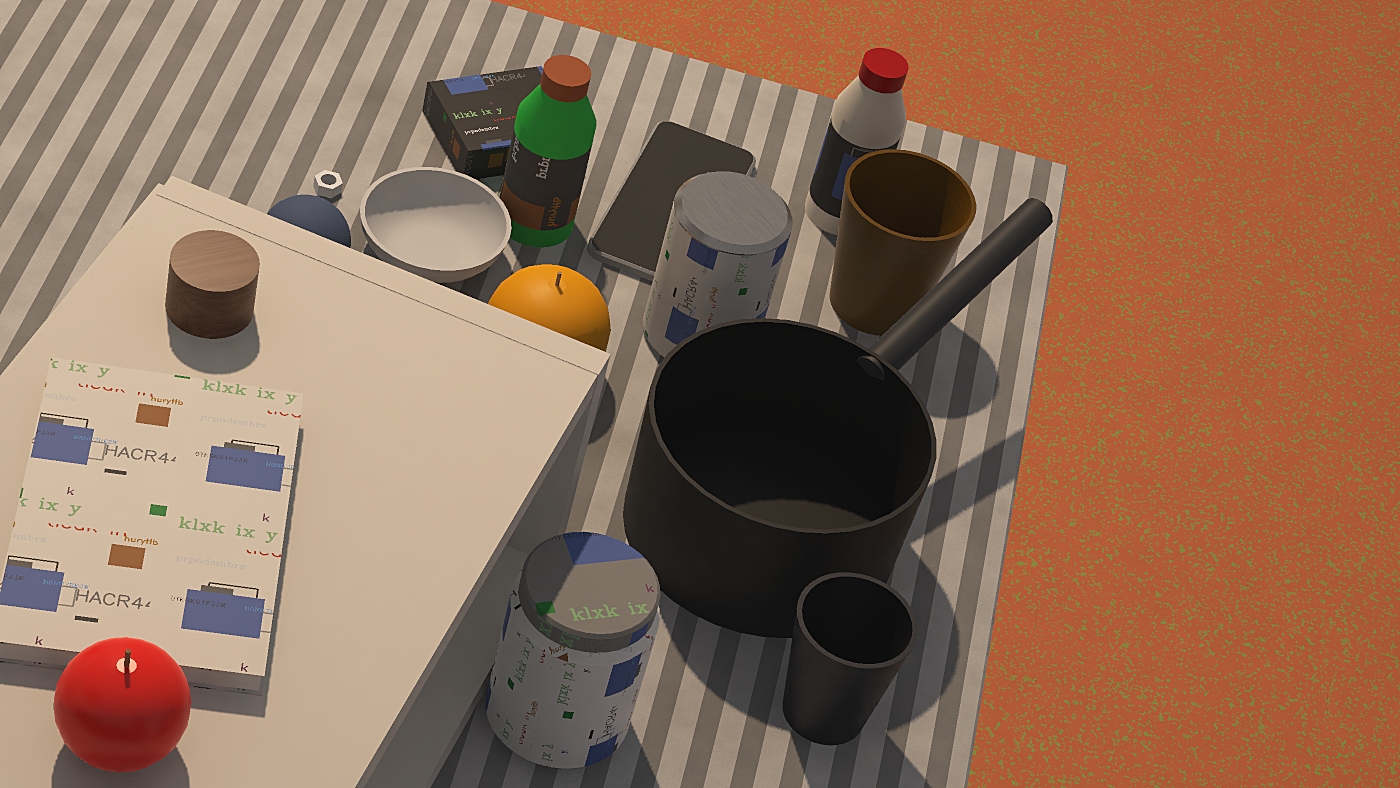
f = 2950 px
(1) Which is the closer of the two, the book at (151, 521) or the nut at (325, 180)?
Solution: the book
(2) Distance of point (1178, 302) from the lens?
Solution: around 11.1 feet
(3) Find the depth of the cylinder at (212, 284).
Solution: around 5.0 feet
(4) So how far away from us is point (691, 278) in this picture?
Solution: around 5.9 feet
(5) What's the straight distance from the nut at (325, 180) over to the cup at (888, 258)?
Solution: around 1.2 feet
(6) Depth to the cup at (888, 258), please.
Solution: around 6.1 feet
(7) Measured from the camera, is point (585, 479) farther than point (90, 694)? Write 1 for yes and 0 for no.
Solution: 1
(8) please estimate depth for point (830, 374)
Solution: around 5.8 feet
